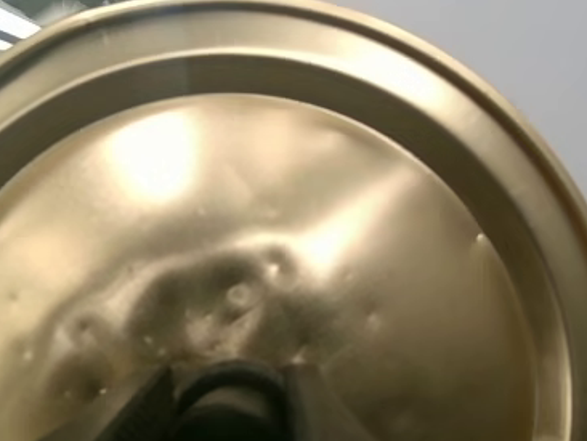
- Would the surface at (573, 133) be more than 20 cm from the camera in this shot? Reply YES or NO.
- YES.
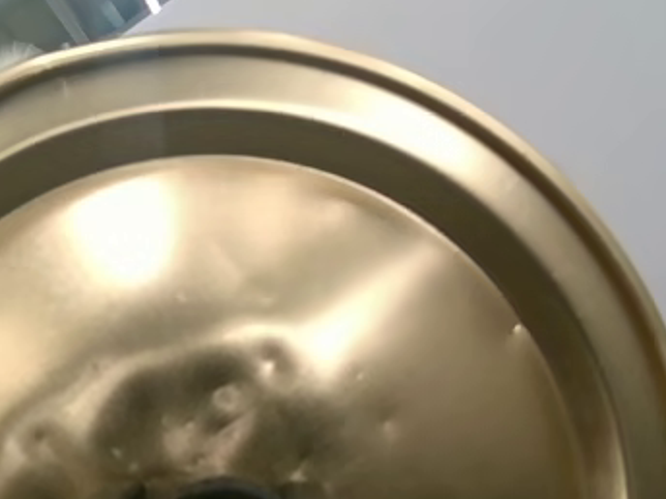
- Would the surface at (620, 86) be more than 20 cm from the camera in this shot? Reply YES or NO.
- YES.
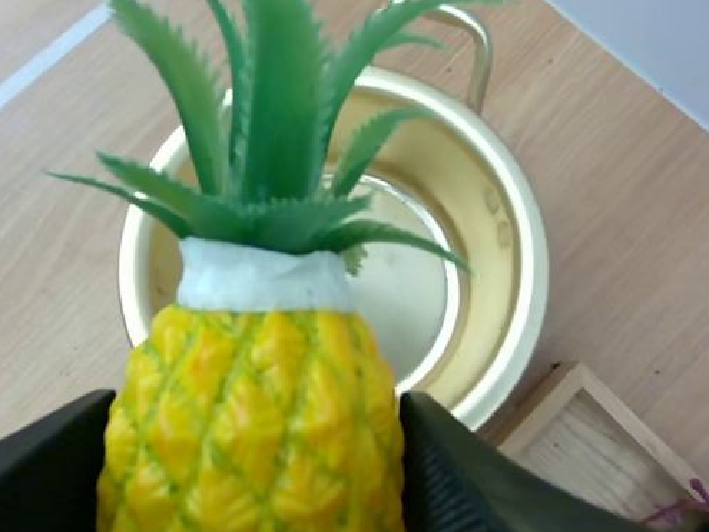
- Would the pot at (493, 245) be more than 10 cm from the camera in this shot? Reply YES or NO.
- YES.
